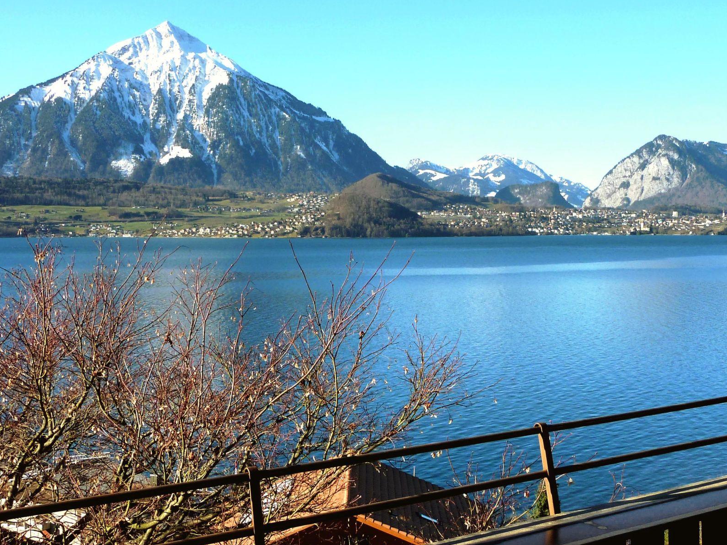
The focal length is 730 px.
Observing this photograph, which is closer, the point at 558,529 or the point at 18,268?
the point at 558,529

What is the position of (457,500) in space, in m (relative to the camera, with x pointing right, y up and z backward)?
(2.49, -6.01, -19.46)

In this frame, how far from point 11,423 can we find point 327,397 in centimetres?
436

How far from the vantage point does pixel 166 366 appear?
14338 millimetres

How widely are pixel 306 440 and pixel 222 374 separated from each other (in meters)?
3.28

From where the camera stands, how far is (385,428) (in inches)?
490

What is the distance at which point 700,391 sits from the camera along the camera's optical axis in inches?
1434

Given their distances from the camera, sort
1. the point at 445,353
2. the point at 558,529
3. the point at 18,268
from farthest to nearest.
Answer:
the point at 445,353 → the point at 18,268 → the point at 558,529

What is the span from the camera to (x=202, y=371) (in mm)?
9893

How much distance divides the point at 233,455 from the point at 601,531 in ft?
27.2

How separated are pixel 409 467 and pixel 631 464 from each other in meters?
8.53

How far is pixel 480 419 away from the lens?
3078 centimetres

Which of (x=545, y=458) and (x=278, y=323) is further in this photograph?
(x=278, y=323)

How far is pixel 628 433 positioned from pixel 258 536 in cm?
2786

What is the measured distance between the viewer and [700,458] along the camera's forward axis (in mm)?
26805

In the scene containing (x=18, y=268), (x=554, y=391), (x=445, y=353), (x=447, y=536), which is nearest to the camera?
(x=18, y=268)

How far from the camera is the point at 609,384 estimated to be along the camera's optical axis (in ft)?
124

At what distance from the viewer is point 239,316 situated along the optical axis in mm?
14250

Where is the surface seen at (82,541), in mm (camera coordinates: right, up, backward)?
(-3460, -3310, -9284)

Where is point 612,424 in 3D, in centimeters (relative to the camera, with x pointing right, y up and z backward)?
(1056, -647, -3106)

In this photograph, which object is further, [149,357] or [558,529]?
[149,357]

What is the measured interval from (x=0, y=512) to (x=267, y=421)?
25.2 ft

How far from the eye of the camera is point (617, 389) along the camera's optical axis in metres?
36.7
